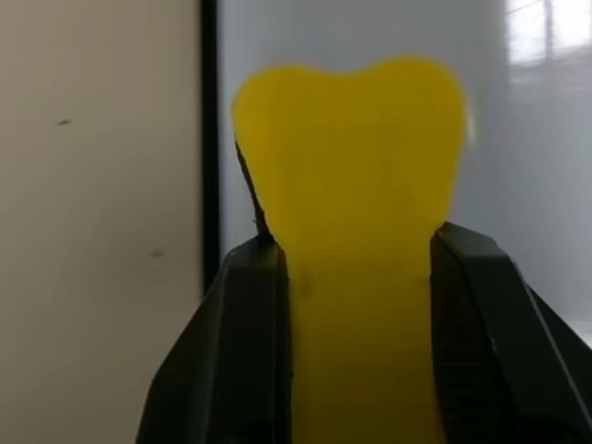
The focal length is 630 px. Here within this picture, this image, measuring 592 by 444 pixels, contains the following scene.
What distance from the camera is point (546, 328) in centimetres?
6.8

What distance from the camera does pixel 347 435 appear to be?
0.088m

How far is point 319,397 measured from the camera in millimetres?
88

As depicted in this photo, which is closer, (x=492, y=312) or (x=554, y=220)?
(x=492, y=312)

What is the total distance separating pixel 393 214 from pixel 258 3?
0.053 metres

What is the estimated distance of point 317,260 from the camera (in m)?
0.090

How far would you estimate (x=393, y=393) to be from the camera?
0.088 m

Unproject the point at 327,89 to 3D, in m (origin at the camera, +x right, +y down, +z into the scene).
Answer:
(0.004, -0.019, 0.090)

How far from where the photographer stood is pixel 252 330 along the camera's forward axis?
2.75 inches

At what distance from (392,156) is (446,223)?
0.043 ft

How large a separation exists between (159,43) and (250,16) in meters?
0.019

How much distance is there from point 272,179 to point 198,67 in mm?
45

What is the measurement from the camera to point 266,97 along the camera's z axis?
9.0cm

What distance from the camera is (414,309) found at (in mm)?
89

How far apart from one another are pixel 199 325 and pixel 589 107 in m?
0.078

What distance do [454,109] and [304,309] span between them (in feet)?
0.118

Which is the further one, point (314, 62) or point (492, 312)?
point (314, 62)

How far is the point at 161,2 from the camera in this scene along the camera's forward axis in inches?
4.78

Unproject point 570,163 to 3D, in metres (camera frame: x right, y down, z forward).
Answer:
(0.048, -0.010, 0.109)

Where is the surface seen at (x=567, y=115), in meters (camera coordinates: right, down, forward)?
(0.047, -0.019, 0.109)
